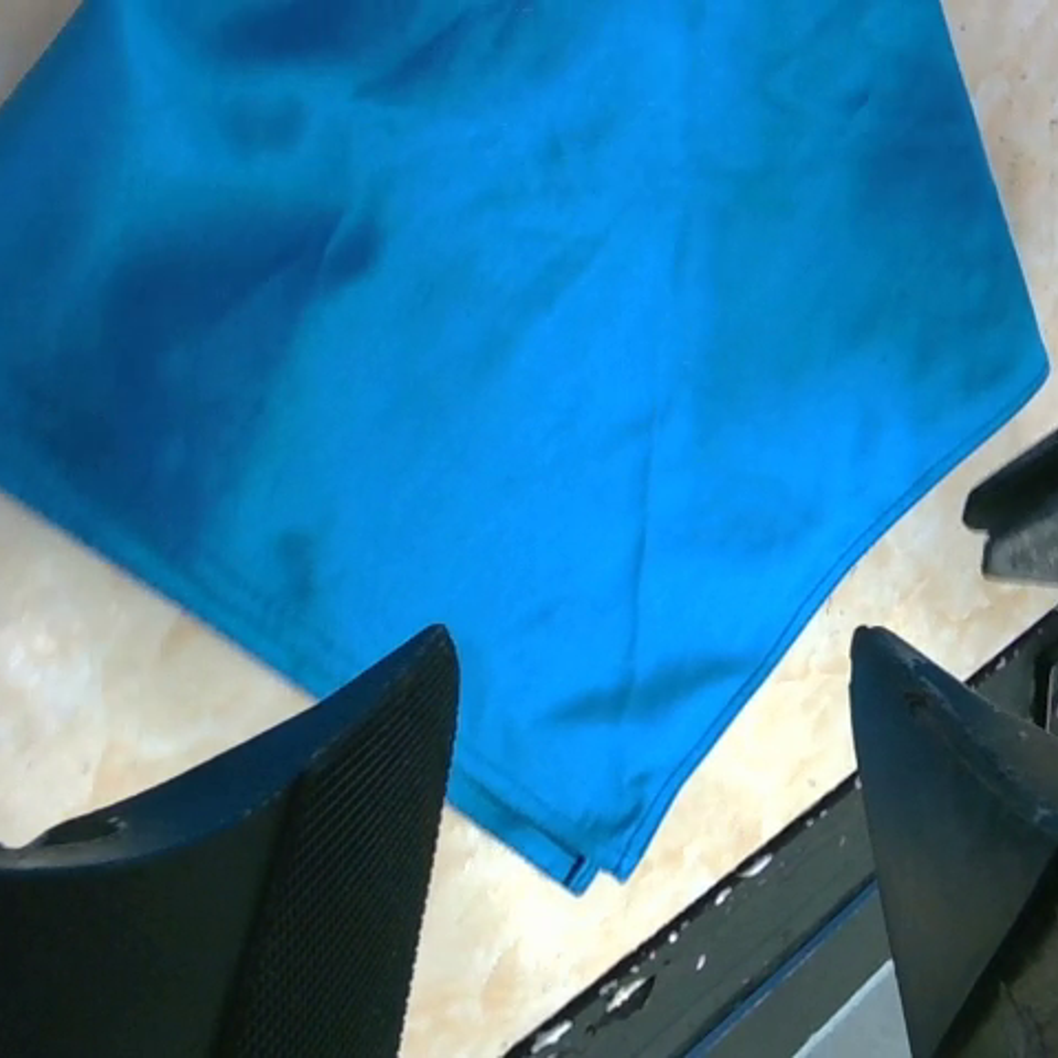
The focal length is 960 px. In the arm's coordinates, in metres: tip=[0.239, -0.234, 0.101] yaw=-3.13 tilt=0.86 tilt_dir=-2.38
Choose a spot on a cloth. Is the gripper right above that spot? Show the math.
Cloth: pixel (472, 314)
Spot straight below the gripper: (403, 520)
Offset right in the image: about 0.019 m
Offset up in the image: about 0.044 m
Image right, in the arm's axes = (cos(yaw), sin(yaw)) = (cos(-3.13), sin(-3.13)) = (-1.000, -0.012)
Image up, in the arm's axes = (-sin(yaw), cos(yaw)) = (0.012, -1.000)
Move = offset right * image right + offset up * image up = 0.019 * (-1.000, -0.012) + 0.044 * (0.012, -1.000) = (-0.018, -0.044) m
Goal = tip + move = (0.239, -0.234) + (-0.018, -0.044) = (0.221, -0.278) m
Distance to move = sqrt((-0.018)^2 + (-0.044)^2) = 0.048 m
Lined up (within 0.02 m)? 0.048 >= 0.02, so no
